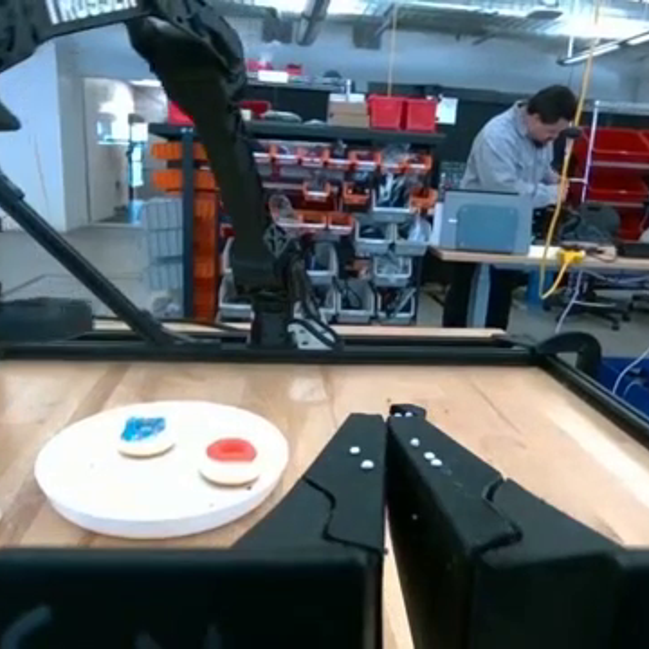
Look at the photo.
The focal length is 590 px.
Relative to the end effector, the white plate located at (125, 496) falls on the left.
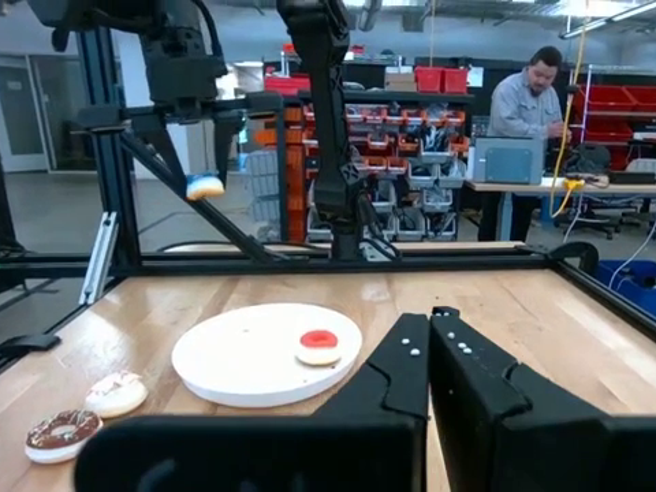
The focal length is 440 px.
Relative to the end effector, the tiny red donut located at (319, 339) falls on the left.
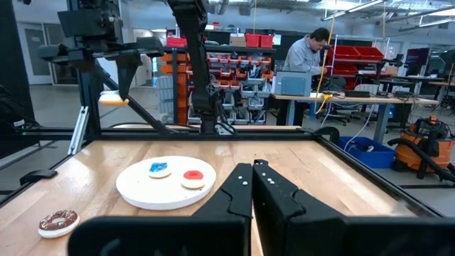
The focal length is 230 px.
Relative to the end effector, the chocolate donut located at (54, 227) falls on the left.
